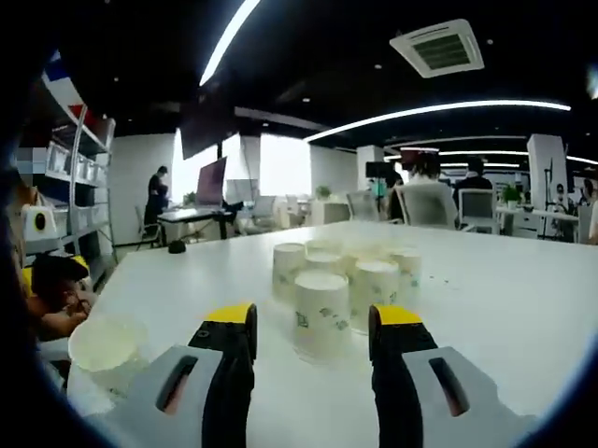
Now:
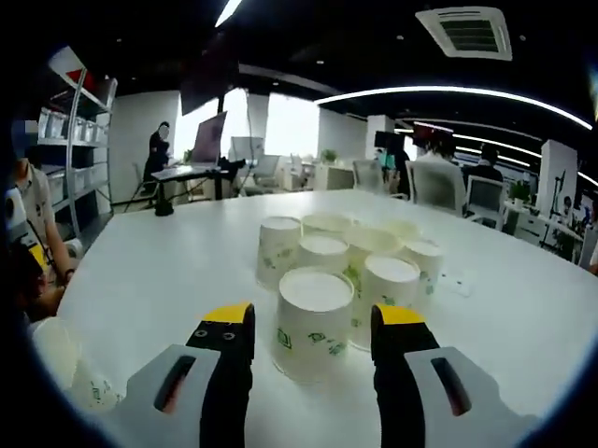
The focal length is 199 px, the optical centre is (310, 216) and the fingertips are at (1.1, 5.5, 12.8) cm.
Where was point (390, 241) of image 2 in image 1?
[384, 256]
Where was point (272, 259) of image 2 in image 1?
[285, 275]
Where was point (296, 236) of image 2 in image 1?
[302, 255]
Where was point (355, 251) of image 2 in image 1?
[353, 264]
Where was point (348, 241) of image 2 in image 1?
[347, 256]
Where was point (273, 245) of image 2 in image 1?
[285, 264]
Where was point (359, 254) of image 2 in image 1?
[357, 267]
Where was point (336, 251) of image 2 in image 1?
[337, 263]
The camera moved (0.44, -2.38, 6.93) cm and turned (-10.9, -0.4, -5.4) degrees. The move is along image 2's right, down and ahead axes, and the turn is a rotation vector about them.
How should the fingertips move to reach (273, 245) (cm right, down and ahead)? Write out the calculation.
Same point in image 1: (285, 264)
Lens distortion: small
Corrected for the turn = (285, 264) rotated by (10.9, 0.4, 5.4) degrees = (285, 223)
Disparity in y = 223 - 245 = -22 px
Pixels from centre = 223 - 216 = 7 px
Depth = (focal length * move down - pixels from centre * move ahead) / disparity = (199 * (-2.38) - 7 * 6.93) / (-22) = (-473.62 - 48.51) / (-22) = -522.13 / (-22) = 23.7 cm
Right of the camera = (x - centre x) * depth / focal length = (273 - 310) * 23.7 / 199 = -4.4 cm
Down from the camera = (y - centre y) * depth / focal length = (245 - 216) * 23.7 / 199 = 3.5 cm
Offset = (right, down, depth) - fingertips = (-4.4, 3.5, 23.7) - (1.1, 5.5, 12.8) = (-5.5, -2.0, 10.9) cm
Between the fingers? no
